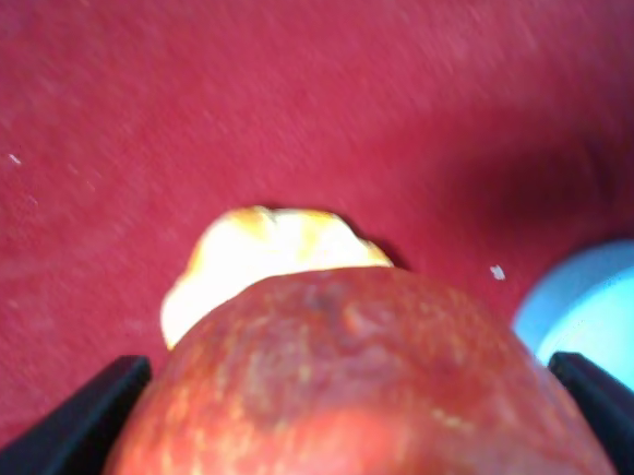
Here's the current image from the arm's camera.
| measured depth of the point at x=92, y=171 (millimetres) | 297 |
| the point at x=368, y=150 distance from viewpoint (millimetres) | 296 |
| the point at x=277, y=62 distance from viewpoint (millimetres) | 287 |
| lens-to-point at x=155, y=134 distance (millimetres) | 293 |
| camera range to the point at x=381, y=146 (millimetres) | 296 |
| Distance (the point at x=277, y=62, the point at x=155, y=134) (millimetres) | 62 |
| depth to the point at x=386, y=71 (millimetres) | 288 |
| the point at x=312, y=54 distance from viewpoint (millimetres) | 286 |
